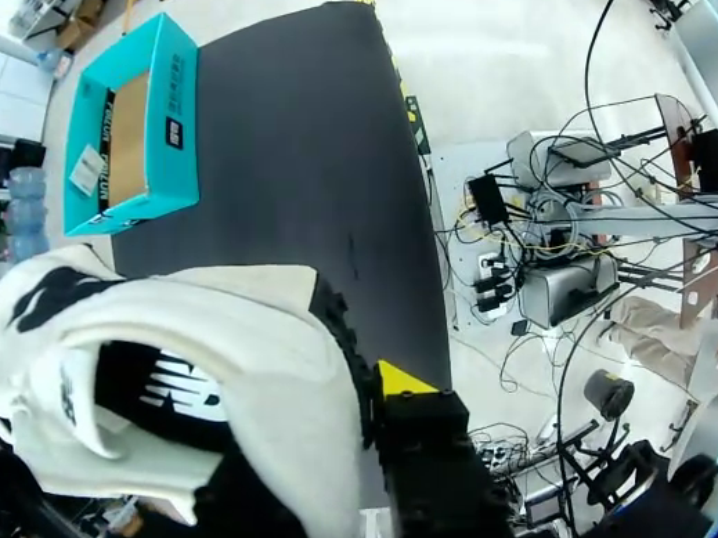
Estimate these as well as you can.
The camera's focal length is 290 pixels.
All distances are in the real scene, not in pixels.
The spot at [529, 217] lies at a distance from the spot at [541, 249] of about 141 millimeters.
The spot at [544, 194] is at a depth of 932 millimeters.
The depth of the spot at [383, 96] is 461 millimeters.
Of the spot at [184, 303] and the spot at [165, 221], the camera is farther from the spot at [165, 221].
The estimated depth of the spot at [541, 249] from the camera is 1034 millimeters.
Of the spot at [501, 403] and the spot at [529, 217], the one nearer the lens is the spot at [529, 217].
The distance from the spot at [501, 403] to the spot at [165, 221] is 1656 millimeters.
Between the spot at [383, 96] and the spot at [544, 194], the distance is 818 millimeters.
